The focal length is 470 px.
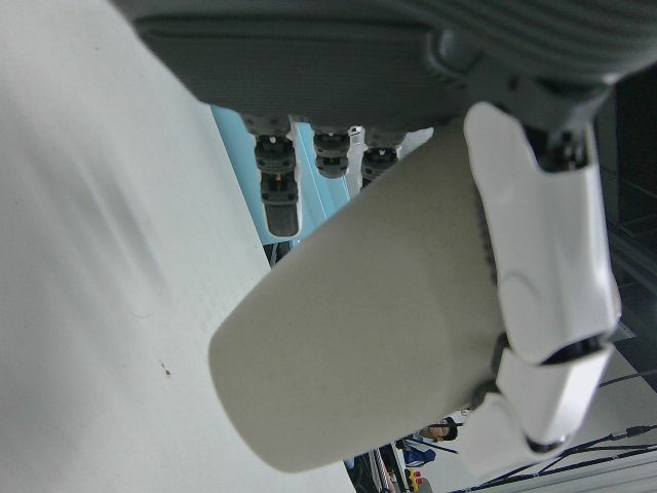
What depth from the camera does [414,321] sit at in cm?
10.6

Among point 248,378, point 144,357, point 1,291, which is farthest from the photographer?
point 144,357

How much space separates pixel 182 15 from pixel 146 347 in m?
0.228

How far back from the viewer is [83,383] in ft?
0.682

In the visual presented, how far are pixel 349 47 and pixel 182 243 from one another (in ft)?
0.976

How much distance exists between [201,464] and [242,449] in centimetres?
7.1

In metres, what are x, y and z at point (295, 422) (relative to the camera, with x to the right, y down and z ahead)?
(-0.009, 0.046, 0.123)

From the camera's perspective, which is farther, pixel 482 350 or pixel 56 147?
pixel 56 147

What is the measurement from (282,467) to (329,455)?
0.015 meters

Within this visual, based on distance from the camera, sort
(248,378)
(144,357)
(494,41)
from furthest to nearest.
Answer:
(144,357), (248,378), (494,41)

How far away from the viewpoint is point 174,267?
0.326 m

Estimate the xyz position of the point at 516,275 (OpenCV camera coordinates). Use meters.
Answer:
(0.032, 0.005, 0.080)

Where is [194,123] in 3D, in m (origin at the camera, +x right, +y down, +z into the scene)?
(-0.130, -0.116, 0.454)

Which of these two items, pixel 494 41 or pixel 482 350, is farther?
pixel 482 350

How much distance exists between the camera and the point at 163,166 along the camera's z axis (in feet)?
1.167

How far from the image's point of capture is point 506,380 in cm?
9.2

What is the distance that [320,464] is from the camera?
130 mm

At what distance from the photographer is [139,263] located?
28.3 centimetres

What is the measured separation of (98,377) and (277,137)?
14.6cm

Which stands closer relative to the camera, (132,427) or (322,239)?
(322,239)

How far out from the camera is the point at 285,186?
191mm

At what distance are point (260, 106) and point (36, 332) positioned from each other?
0.155 meters

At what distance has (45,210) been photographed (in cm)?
21.4
